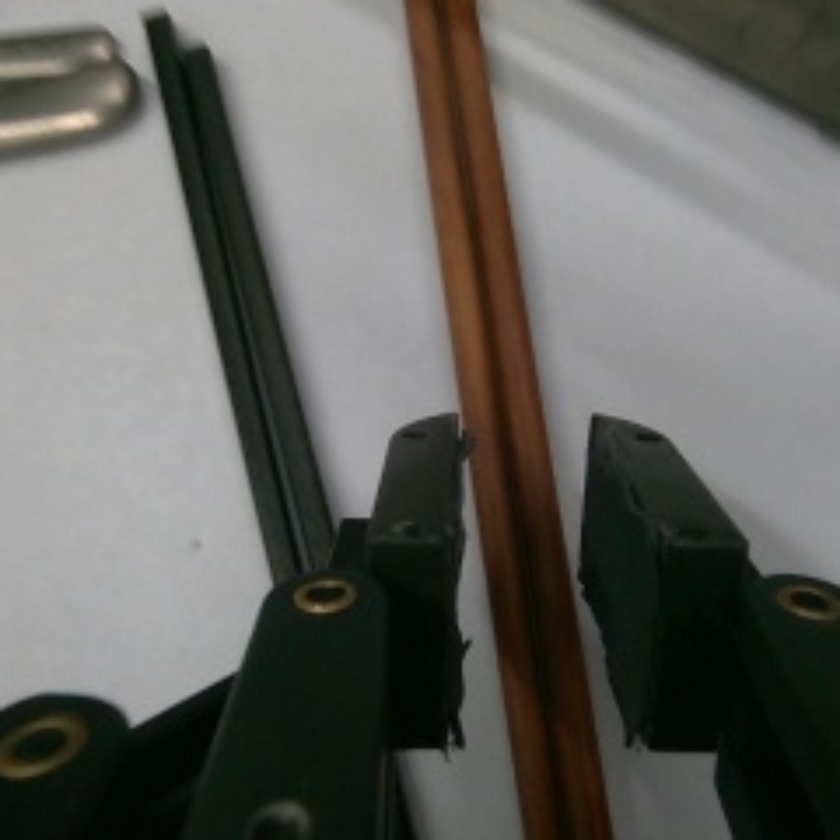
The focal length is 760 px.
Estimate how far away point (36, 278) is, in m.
0.147
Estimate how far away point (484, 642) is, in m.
0.097
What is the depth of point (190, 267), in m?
0.146
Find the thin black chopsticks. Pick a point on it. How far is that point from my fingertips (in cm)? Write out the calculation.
Where the fingertips would meet: pixel (507, 464), depth: about 11.2 cm
Thin black chopsticks: pixel (239, 334), depth: about 13.8 cm
Ahead = object depth - fingertip depth = 13.8 - 11.2 = 2.6 cm
Right of the fingertips: about -4.6 cm
Down from the fingertips: about -2.2 cm
Straight-line distance = sqrt(ahead^2 + right^2 + down^2) = sqrt(2.6^2 + (-4.6)^2 + (-2.2)^2) = 5.7 cm
